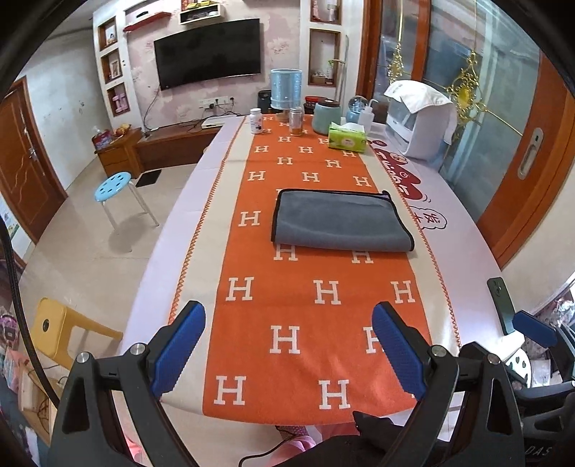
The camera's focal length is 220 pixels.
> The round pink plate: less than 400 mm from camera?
I don't see a round pink plate.
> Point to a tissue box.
(347, 138)
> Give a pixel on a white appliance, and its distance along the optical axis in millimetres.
(419, 122), 590 mm
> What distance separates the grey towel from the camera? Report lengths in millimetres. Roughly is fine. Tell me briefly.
Roughly 452 mm from the viewpoint.
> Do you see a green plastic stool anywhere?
No.
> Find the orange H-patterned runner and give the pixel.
(306, 305)
